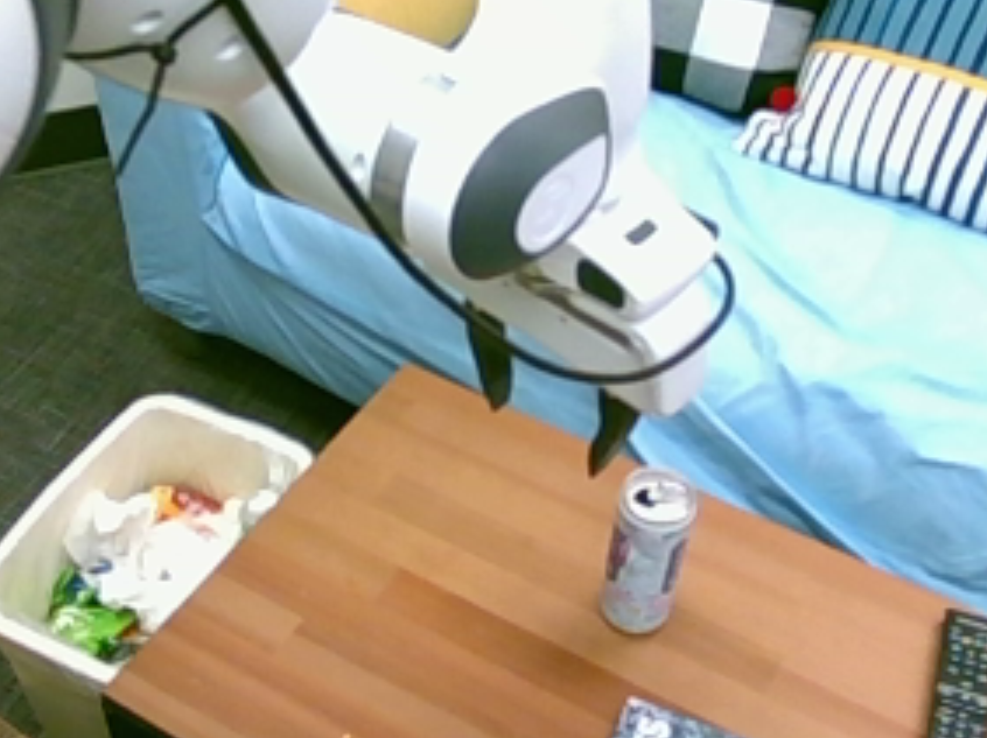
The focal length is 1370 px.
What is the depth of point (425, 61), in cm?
64.0
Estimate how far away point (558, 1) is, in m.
0.622
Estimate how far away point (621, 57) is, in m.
0.652
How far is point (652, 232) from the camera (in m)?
0.723
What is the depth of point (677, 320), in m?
0.732
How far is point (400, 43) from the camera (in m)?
0.654
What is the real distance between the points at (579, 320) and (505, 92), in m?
0.198
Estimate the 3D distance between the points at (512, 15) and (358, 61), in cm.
7.5
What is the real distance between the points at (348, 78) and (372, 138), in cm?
3.4
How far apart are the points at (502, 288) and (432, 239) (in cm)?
19.8
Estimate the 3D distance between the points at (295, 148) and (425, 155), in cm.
7.6
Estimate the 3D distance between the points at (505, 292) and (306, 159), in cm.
20.5
